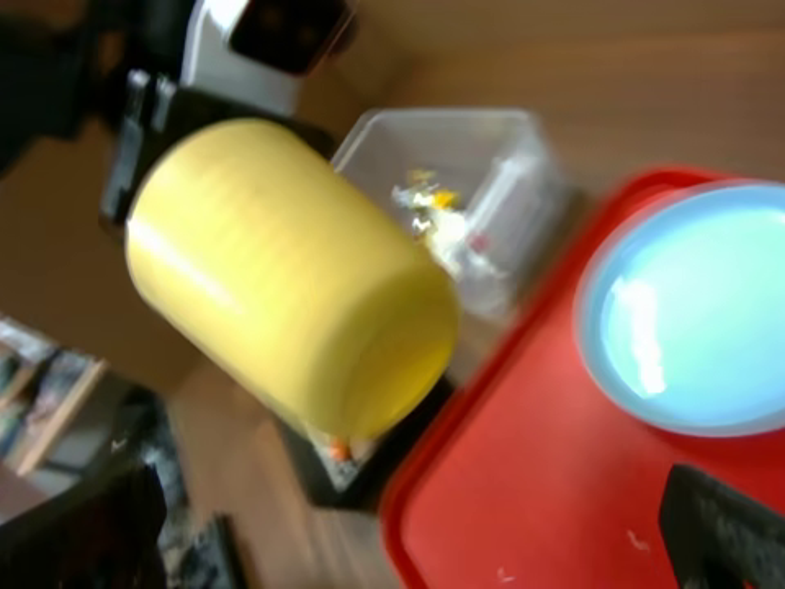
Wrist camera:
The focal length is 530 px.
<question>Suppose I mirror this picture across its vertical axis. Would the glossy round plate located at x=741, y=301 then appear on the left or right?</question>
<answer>Left.</answer>
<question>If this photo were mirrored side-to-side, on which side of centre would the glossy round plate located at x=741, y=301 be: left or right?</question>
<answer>Left.</answer>
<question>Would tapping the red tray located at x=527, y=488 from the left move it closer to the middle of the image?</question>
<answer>No.</answer>
